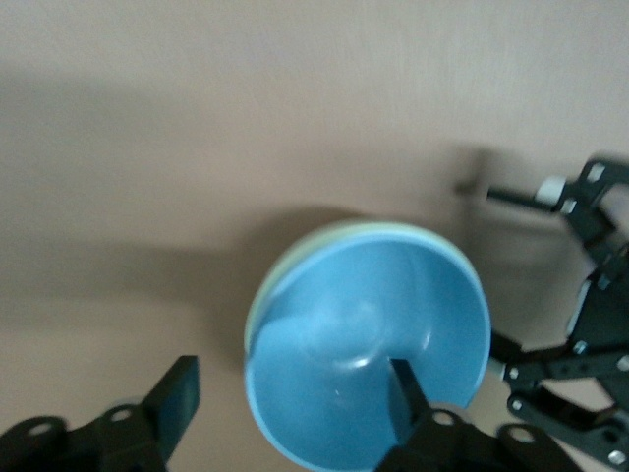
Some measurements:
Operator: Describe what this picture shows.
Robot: A slightly blurry view of a blue bowl with a paler rim behind it on a plain beige surface, with black gripper fingers at the bottom and another black mechanical arm on the right.
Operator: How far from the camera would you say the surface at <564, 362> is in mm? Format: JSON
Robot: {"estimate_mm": 174}
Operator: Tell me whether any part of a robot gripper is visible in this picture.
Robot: Yes, black gripper parts are visible.
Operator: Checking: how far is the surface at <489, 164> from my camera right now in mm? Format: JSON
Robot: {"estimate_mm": 234}
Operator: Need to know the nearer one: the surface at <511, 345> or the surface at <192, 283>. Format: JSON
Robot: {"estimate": "surface at <511, 345>"}
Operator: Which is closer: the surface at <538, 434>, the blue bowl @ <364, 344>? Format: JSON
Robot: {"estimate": "surface at <538, 434>"}
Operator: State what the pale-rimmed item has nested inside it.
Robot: A blue bowl appears to be nested inside the pale-rimmed item.
